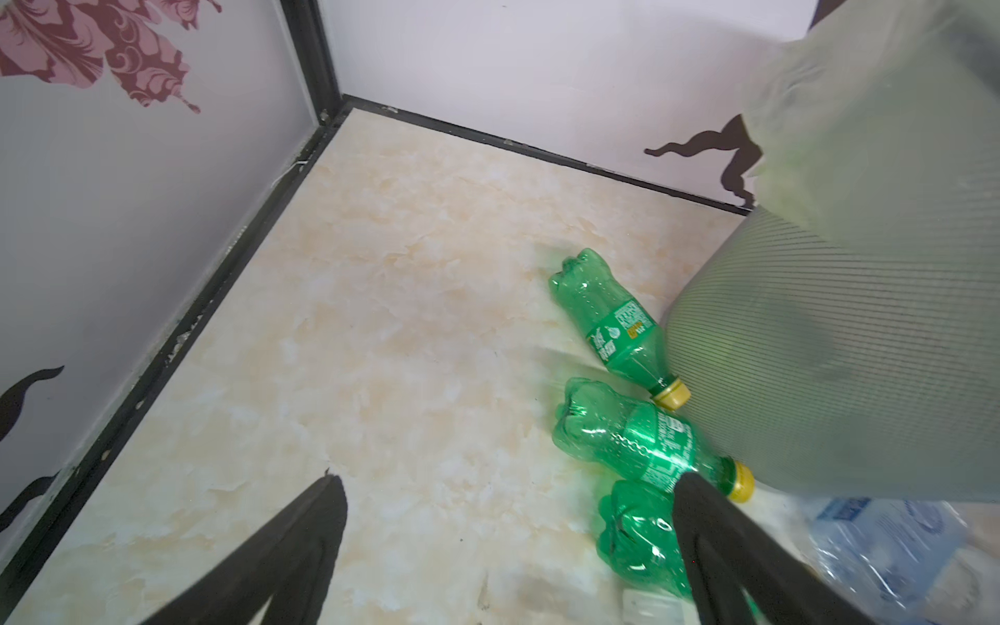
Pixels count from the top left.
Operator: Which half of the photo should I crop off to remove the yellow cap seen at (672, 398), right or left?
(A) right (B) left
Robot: (A) right
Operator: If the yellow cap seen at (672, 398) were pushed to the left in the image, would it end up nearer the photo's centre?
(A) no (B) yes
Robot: (B) yes
